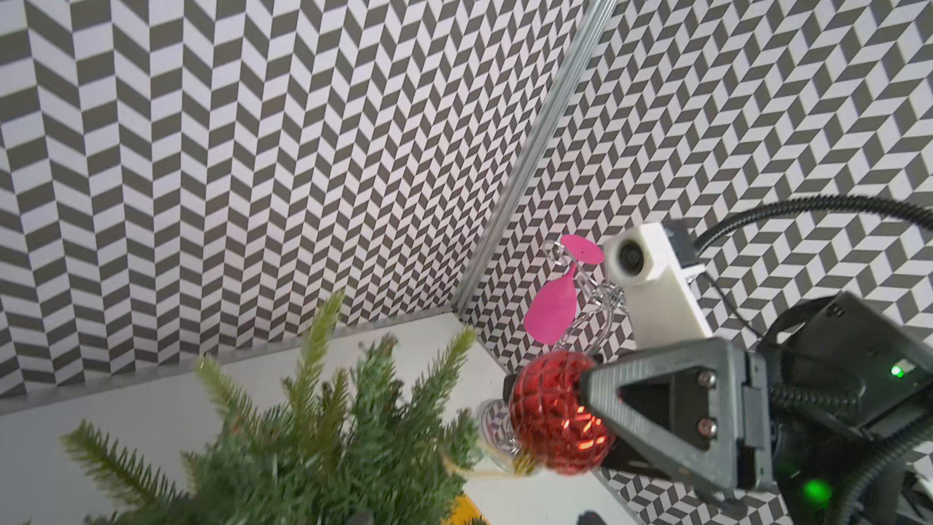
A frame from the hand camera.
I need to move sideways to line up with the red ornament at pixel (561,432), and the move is 4.9 cm to the right.
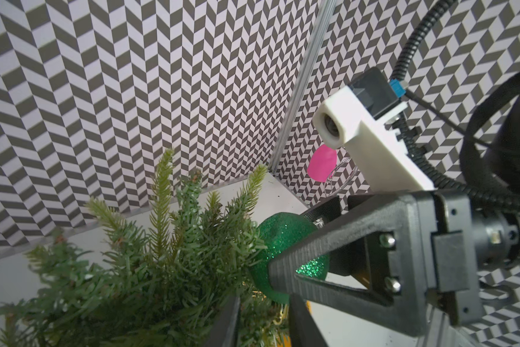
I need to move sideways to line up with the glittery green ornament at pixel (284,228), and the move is 2.1 cm to the right.
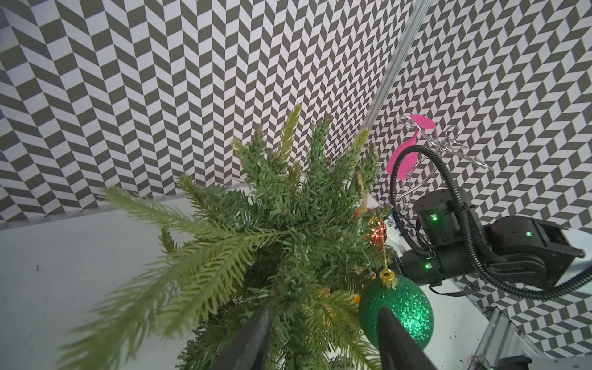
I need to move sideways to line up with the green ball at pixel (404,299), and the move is 7.1 cm to the right.
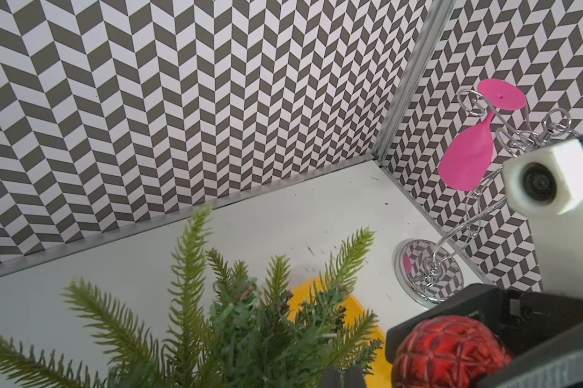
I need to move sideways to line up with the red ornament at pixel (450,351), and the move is 4.9 cm to the right.
